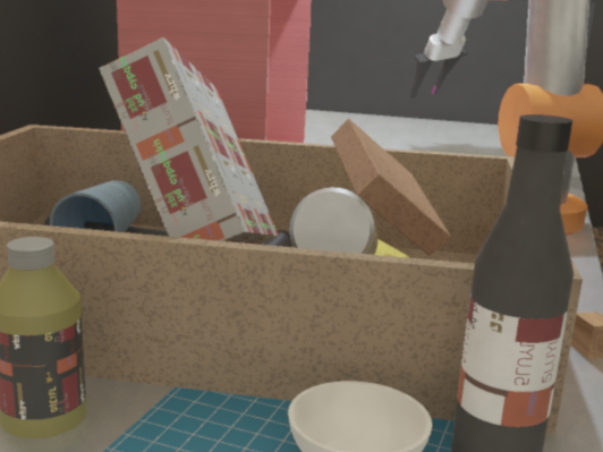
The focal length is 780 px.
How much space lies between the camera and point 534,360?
0.484 m

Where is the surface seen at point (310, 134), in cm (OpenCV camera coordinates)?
(1.8, -19.2, 165.1)

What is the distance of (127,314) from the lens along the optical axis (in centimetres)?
59.1

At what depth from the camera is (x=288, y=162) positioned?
939 mm

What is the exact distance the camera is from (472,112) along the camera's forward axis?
186.0 centimetres

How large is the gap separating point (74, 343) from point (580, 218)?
2.420 ft

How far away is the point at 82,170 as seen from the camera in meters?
0.981

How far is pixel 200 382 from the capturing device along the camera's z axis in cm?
59.9

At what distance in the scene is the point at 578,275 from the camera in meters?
0.539

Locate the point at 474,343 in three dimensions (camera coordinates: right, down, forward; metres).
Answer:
(0.110, 0.075, 0.499)

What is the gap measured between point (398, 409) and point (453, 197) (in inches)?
16.92

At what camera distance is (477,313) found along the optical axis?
49.4 cm

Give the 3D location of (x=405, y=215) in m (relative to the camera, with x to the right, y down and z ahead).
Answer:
(0.092, -0.009, 0.697)

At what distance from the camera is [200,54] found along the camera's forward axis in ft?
3.181
